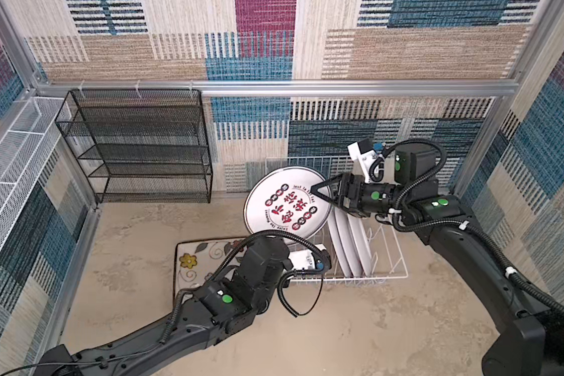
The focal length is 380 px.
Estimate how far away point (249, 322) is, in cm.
58.9
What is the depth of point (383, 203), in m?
0.69
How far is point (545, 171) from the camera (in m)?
0.88
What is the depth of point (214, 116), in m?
1.05
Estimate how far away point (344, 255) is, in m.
0.90
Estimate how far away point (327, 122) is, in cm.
107.7
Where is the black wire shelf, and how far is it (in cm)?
(140, 146), 112.1 cm
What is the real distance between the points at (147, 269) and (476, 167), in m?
1.02
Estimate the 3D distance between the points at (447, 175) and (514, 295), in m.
0.84
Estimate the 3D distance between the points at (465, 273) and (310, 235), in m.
0.28
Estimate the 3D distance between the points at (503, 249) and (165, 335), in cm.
96.9
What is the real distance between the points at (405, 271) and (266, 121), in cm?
54.7
